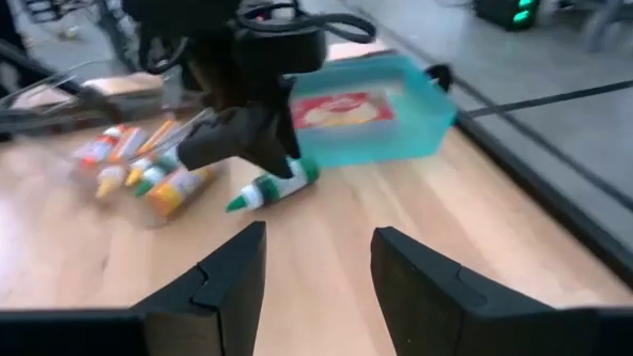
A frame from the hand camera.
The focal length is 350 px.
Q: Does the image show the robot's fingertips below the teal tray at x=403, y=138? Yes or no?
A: Yes.
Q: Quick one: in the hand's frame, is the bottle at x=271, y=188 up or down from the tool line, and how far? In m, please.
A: Down: 0.095 m.
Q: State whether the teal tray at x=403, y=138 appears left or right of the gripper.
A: Right.
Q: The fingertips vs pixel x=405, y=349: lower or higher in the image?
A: Higher.
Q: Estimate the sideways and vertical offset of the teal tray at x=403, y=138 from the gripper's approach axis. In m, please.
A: Right: 0.133 m; down: 0.052 m.
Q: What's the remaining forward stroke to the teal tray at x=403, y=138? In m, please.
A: Roughly 0.334 m.
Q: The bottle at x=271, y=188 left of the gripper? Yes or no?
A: Yes.
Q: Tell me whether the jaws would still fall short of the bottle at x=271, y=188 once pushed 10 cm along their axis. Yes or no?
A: Yes.
